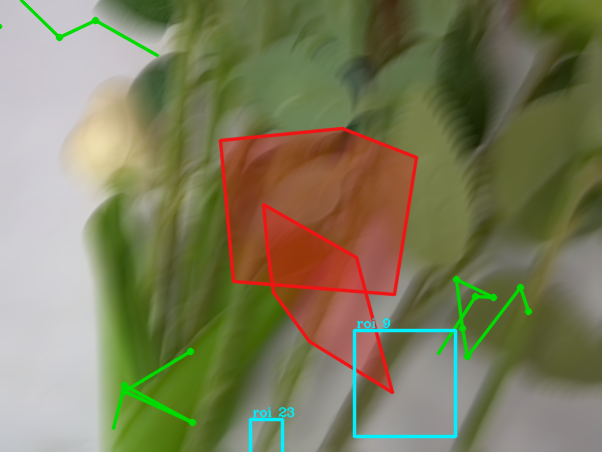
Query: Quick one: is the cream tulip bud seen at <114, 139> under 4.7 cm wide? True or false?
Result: true
